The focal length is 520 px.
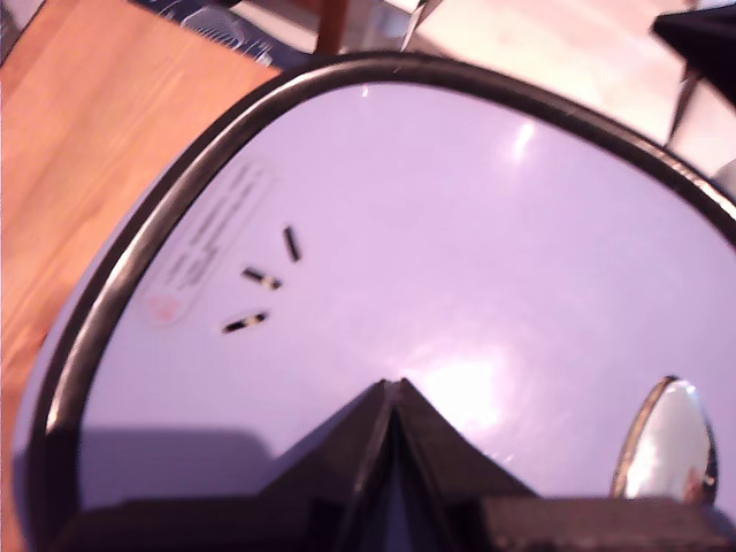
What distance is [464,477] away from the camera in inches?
3.30

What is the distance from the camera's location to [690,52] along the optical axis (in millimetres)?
378

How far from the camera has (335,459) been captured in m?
0.09

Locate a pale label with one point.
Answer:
(208, 244)

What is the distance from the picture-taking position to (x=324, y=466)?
89 mm

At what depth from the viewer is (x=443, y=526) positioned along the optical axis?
0.244ft

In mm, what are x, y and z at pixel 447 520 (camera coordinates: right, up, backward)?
(10, -34, -72)

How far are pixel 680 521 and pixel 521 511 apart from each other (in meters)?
0.02

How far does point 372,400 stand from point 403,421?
11 millimetres

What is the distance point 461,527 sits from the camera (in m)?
0.06

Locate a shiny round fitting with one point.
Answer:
(667, 443)

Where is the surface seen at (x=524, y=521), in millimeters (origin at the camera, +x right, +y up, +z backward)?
(16, -25, -54)

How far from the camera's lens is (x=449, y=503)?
7.6 cm

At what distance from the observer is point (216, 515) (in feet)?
0.18
